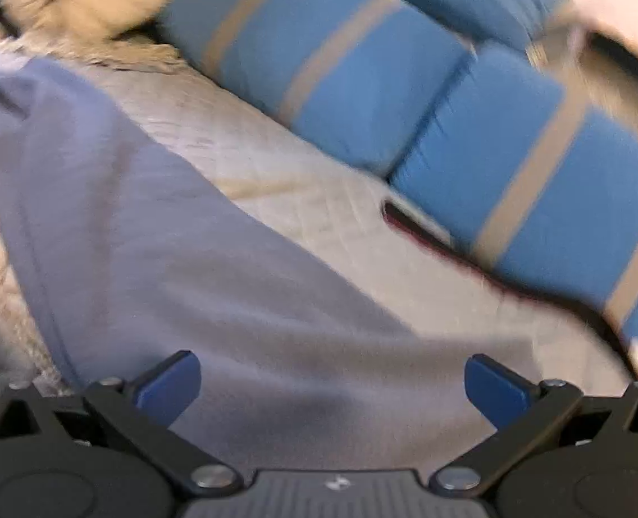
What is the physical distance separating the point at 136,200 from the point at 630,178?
615 millimetres

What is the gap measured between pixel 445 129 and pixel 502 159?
9.7 cm

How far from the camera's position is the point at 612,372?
41.2 cm

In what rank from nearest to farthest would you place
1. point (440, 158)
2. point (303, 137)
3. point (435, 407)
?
point (435, 407) < point (440, 158) < point (303, 137)

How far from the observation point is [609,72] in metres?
0.550

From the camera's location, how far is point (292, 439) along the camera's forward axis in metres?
0.168

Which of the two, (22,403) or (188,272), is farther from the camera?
(188,272)

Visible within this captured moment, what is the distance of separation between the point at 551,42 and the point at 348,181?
1.608ft

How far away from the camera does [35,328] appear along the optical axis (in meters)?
0.164

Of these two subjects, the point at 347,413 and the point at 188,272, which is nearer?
the point at 347,413

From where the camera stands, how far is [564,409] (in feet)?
0.220

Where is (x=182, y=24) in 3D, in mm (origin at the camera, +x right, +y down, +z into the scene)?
(-263, -443, 669)

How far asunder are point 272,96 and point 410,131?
0.775 ft

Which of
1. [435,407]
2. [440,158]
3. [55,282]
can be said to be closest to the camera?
[55,282]

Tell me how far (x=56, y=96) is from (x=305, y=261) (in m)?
0.251

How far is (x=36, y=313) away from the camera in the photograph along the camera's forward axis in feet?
0.543

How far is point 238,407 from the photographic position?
0.168 metres

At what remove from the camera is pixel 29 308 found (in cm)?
16.7

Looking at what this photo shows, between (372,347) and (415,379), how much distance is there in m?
0.031

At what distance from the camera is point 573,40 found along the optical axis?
0.562 metres

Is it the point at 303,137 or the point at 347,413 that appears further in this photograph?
the point at 303,137

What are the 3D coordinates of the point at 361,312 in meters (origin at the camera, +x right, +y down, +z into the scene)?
(0.026, 0.033, 0.254)

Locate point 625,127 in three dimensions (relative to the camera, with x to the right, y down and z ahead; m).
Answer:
(0.484, -0.208, 0.504)
